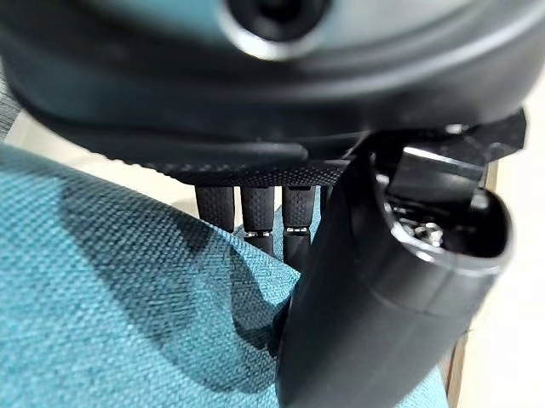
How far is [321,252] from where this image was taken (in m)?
0.075

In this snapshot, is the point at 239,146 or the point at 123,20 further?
the point at 239,146

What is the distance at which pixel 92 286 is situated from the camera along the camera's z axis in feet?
0.235

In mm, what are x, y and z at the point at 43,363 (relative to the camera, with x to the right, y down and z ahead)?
(-59, 37, 62)

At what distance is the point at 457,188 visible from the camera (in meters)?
0.064

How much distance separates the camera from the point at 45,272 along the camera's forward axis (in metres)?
0.066

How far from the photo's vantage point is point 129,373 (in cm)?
7.2

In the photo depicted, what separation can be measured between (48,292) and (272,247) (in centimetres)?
9.0

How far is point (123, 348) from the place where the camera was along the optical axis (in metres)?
0.074

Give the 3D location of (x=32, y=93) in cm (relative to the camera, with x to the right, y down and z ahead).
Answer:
(-5.1, -2.4, 5.2)

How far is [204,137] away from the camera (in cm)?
5.9

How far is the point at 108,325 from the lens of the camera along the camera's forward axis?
0.073 meters

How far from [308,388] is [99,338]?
0.064m

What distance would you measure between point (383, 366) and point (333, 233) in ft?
0.124

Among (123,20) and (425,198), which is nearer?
(123,20)

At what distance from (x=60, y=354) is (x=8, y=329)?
1.3 centimetres

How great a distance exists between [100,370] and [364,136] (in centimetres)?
9.2

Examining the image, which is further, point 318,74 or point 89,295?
point 89,295

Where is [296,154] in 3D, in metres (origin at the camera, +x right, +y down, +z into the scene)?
(0.003, -0.016, 0.068)

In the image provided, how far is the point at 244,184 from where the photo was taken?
9.0 centimetres

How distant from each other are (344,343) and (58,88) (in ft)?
0.287
